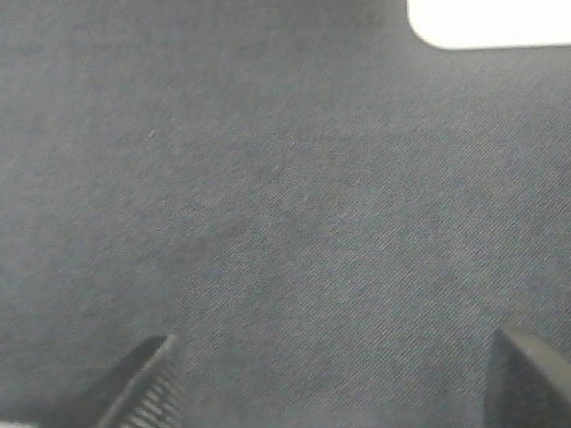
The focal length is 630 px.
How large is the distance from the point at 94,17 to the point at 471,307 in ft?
1.13

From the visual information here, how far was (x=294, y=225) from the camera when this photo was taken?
0.40 metres

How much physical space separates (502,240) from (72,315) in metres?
0.26

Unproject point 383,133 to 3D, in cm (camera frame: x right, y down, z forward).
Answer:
(6.6, -5.4, 41.9)

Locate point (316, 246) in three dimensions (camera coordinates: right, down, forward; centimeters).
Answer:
(1.9, 2.0, 39.1)

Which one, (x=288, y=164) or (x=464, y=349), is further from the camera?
(x=288, y=164)

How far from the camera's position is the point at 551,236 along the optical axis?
37.7 cm

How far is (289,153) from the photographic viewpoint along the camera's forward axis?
0.42 metres

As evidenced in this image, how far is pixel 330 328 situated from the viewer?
36.8 centimetres

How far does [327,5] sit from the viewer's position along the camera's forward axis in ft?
1.54

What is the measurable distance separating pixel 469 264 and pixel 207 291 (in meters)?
0.16

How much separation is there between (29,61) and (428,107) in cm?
28.8

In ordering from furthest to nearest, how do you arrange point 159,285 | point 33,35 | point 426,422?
1. point 33,35
2. point 159,285
3. point 426,422

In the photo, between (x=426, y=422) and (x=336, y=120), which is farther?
(x=336, y=120)

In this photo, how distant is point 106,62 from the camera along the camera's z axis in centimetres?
46.7

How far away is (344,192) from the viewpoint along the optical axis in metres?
0.40

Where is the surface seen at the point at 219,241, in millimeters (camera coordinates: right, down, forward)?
(-41, 17, 399)

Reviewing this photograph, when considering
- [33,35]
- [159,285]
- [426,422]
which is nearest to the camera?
[426,422]

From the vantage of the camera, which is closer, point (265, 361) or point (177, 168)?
point (265, 361)

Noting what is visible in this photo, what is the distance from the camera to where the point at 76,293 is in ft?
1.29

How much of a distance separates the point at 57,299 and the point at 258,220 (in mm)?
129

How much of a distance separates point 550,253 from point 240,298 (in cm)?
18.8

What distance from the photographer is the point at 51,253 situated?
0.41 metres
